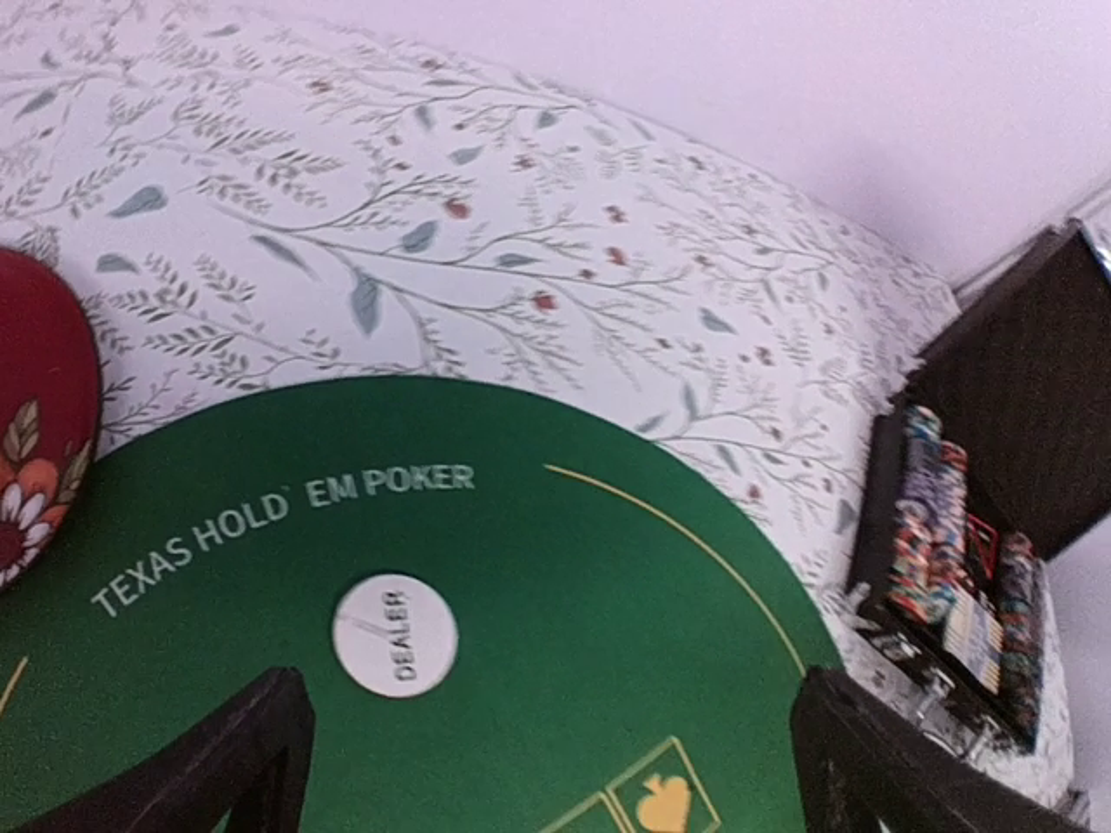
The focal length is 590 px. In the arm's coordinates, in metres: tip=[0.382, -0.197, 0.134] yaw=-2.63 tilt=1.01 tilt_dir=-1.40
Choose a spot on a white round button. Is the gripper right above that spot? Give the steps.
White round button: pixel (394, 634)
Spot straight below the gripper: (389, 693)
Gap right in the image: about 0.000 m
Gap up in the image: about 0.023 m
Image right, in the arm's axes = (cos(yaw), sin(yaw)) = (cos(-2.63), sin(-2.63)) = (-0.872, -0.490)
Image up, in the arm's axes = (-sin(yaw), cos(yaw)) = (0.490, -0.872)
Move = gap right * image right + gap up * image up = 0.000 * (-0.872, -0.490) + 0.023 * (0.490, -0.872) = (0.011, -0.020) m
Goal = tip + move = (0.382, -0.197) + (0.011, -0.020) = (0.393, -0.217) m
Length of the move = sqrt(0.011^2 + (-0.020)^2) = 0.023 m
Lined up (within 0.02 m)? 0.023 >= 0.02, so no
